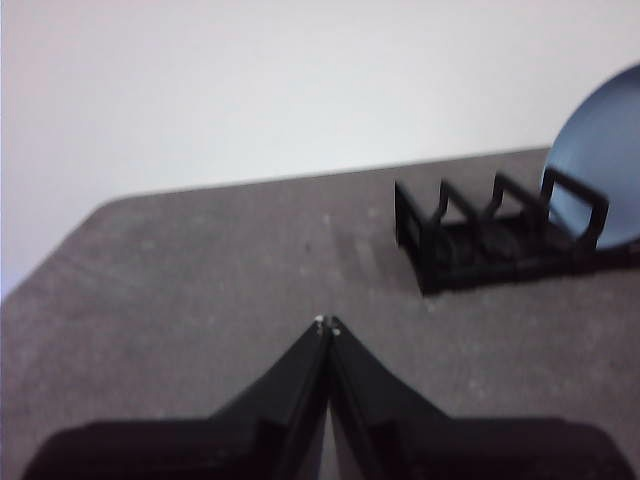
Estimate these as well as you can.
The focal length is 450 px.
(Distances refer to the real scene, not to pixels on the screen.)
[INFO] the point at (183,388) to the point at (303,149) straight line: 51.4 cm
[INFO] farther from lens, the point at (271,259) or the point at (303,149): the point at (303,149)
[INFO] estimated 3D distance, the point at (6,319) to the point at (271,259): 28.3 cm
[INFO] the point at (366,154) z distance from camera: 80.5 cm
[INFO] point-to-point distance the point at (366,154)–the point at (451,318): 45.8 cm
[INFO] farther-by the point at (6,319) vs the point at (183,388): 11.5 cm
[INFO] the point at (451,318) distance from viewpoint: 40.8 cm
